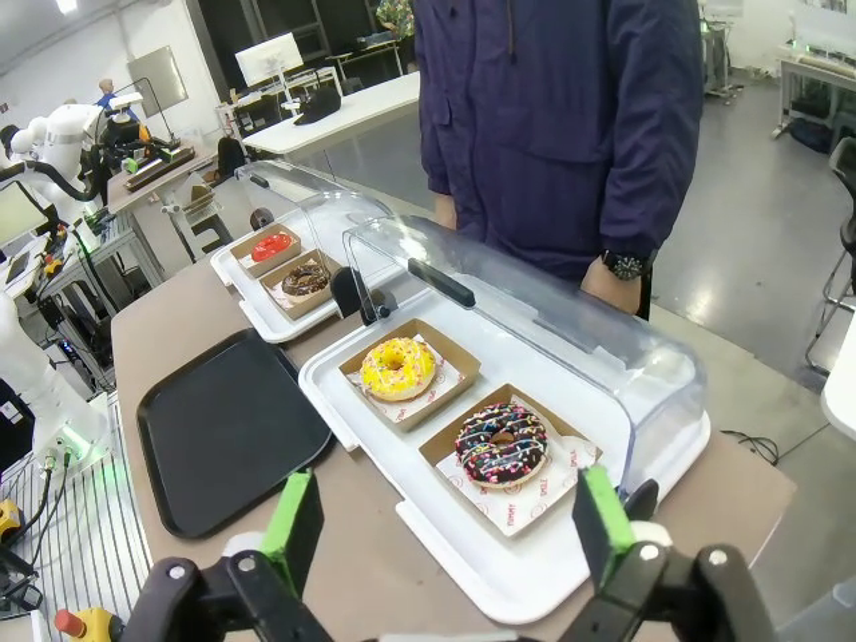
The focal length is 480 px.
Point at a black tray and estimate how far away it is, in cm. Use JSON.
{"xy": [230, 424], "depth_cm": 62.8}
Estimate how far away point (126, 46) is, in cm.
372.1
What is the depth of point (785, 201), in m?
1.989
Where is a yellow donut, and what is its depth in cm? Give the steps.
Pixel: (396, 371)
Edges: (361, 369), (435, 369)
Span in the image = 435 - 361 = 74 px
Actual span ~ 9.2 cm
Depth = focal length * actual span / span in the image = 480 * 9.2 / 74 = 59.7 cm
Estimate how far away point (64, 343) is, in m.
1.800
